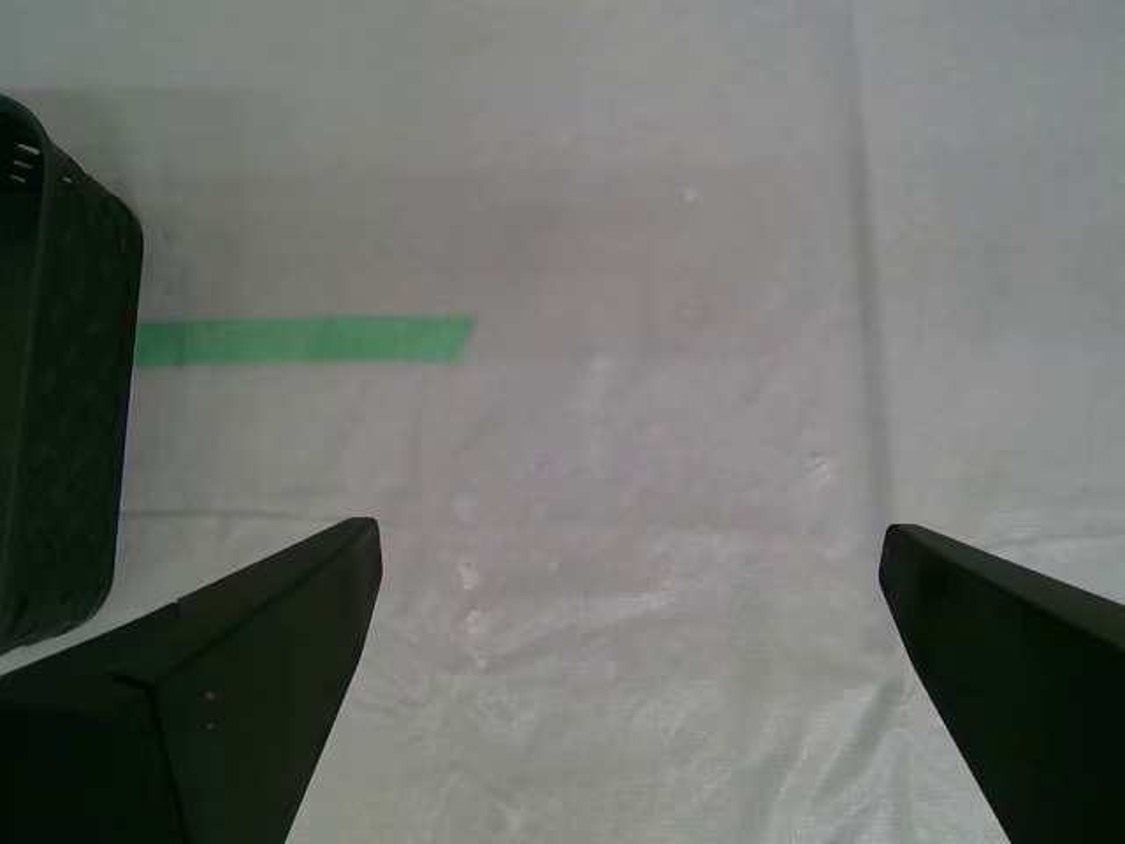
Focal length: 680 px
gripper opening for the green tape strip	2 cm.
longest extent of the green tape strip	14 cm.
